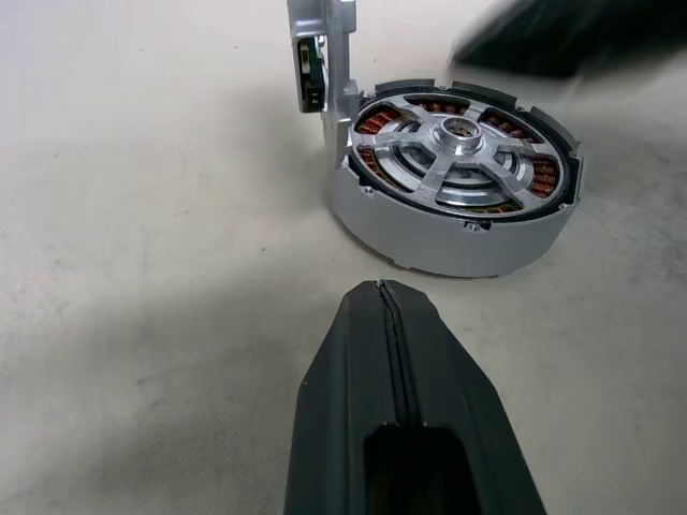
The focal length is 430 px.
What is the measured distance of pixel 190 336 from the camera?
0.407 feet

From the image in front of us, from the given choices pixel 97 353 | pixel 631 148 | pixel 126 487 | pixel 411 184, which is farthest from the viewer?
pixel 631 148

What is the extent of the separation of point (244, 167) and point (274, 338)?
0.085 m

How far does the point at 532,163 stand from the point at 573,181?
1.6 cm

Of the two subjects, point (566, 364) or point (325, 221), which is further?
point (325, 221)

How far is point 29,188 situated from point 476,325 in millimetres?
173

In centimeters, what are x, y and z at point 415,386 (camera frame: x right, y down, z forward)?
(1.1, 1.9, 6.1)

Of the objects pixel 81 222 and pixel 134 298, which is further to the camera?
pixel 81 222

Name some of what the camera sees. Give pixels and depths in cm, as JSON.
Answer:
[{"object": "shiny spoked rotor", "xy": [457, 145], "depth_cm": 15.1}, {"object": "grey lid", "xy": [321, 54], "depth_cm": 12.8}, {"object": "motor housing", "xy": [428, 231], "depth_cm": 13.2}]

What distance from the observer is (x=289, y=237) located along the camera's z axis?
15.4cm

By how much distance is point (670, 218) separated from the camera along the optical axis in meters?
0.175

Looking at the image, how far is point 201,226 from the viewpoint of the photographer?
15.4 centimetres

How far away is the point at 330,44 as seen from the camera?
12.0 centimetres

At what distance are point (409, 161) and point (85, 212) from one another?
0.394 ft

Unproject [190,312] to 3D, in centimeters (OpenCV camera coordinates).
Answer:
(-4.6, 1.7, 12.9)

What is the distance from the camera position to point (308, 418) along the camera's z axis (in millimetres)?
60

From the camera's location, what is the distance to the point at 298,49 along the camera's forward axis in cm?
12.6

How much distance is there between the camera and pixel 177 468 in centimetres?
10.0
